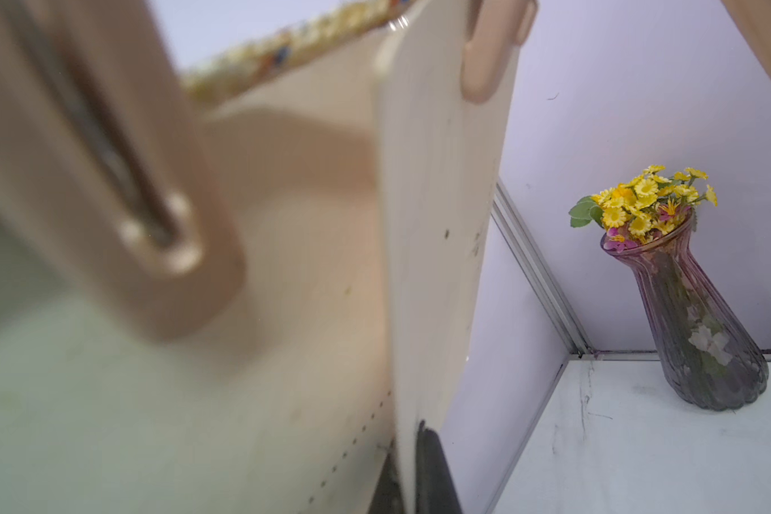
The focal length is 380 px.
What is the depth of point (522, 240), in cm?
65.6
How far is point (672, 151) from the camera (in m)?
0.468
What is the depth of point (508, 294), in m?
0.640
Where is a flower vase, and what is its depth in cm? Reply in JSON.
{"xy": [713, 360], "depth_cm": 42.1}
